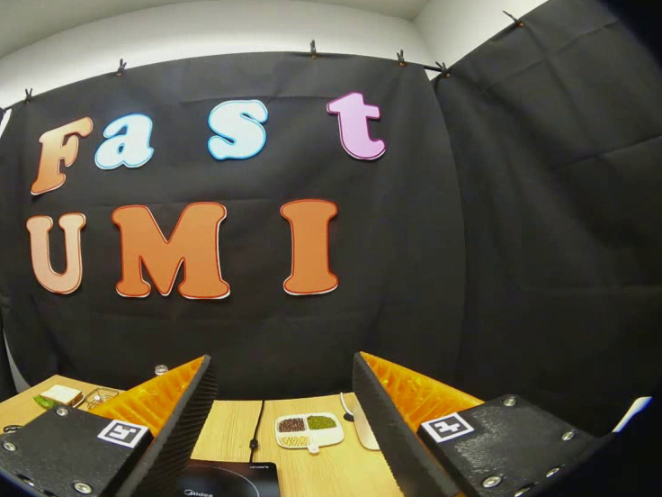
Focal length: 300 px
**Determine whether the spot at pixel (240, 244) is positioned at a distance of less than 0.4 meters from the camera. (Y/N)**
N

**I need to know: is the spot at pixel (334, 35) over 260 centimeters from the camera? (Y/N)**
N

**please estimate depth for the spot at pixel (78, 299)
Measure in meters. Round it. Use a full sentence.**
The spot at pixel (78, 299) lies at roughly 0.62 meters from the camera.

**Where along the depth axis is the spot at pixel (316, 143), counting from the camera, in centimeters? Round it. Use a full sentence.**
The range from the camera to the spot at pixel (316, 143) is 83 centimeters.

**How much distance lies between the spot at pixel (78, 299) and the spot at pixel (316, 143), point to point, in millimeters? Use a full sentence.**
The spot at pixel (316, 143) lies at a distance from the spot at pixel (78, 299) of about 941 millimeters.

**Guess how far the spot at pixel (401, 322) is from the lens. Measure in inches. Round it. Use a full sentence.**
The distance from the camera to the spot at pixel (401, 322) is 34 inches.

